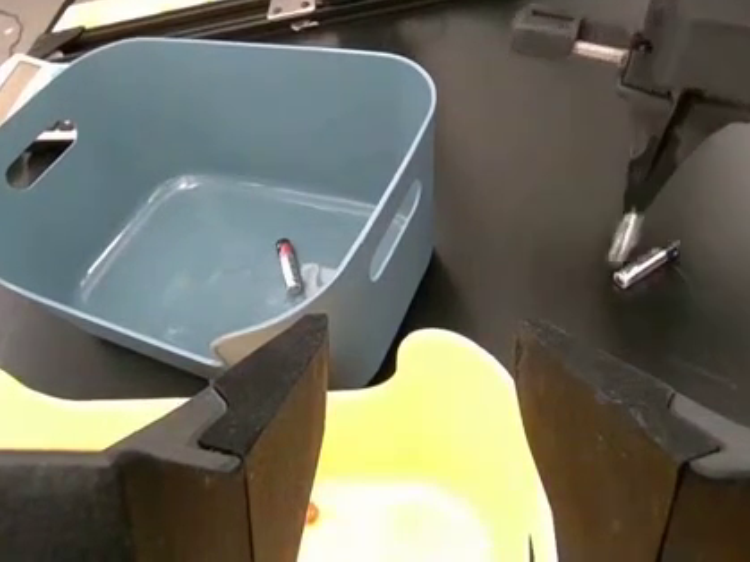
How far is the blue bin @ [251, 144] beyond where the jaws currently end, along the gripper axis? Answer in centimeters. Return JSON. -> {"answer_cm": 32.9}
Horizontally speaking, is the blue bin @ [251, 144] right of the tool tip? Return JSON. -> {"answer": false}
